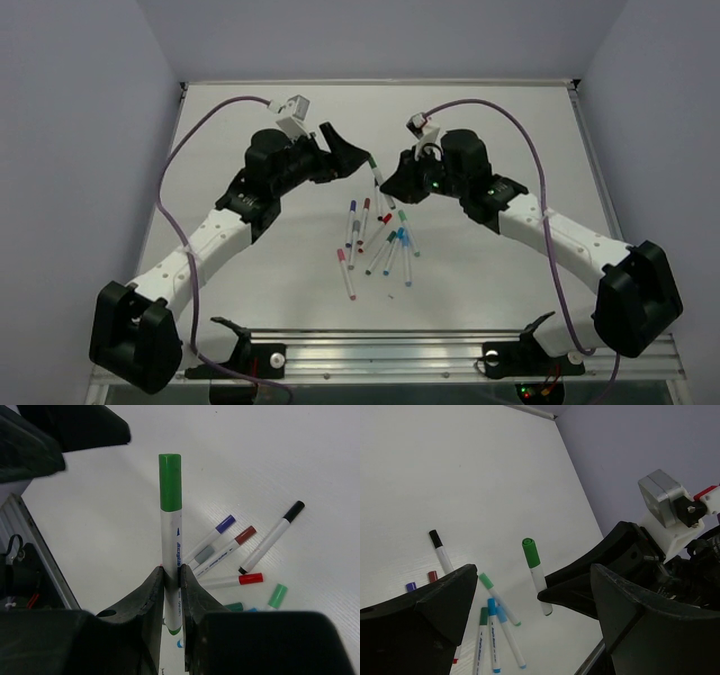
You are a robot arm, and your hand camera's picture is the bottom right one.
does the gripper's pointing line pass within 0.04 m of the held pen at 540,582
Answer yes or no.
no
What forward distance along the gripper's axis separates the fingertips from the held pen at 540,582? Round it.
0.03 m
